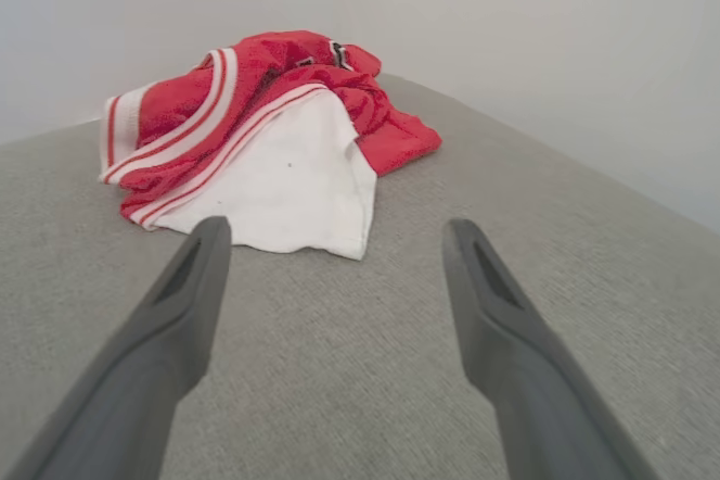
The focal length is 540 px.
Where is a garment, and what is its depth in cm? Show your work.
Location: (258, 139)
Edge pixels: (106, 107), (406, 162)
Apparent span = sqrt((406 - 106)^2 + (162 - 107)^2) = 305 px
Real span ≈ 20.1 cm
Depth = focal length * real span / apparent span = 540 * 20.1 / 305 = 35.6 cm
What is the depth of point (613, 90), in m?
0.55
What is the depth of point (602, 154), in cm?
57.8
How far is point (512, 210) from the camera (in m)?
0.33
